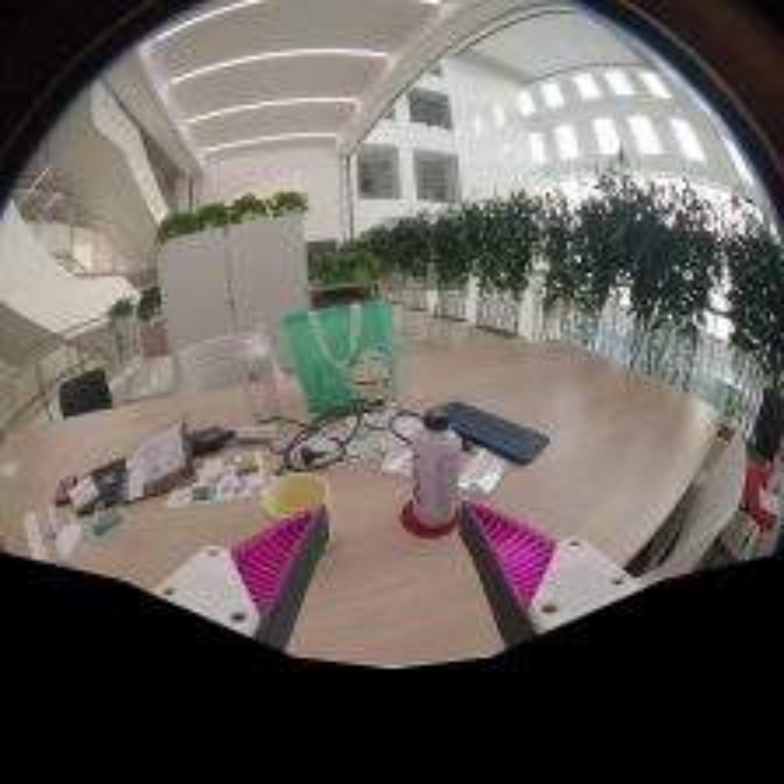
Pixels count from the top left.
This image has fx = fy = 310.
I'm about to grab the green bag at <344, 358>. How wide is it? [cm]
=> 24.4 cm or so.
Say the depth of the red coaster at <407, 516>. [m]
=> Approximately 0.433 m.
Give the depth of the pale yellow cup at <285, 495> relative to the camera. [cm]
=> I'd estimate 39.6 cm.
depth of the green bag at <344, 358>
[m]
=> 0.732 m or so.
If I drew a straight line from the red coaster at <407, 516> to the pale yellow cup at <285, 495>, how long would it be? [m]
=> That's roughly 0.183 m.
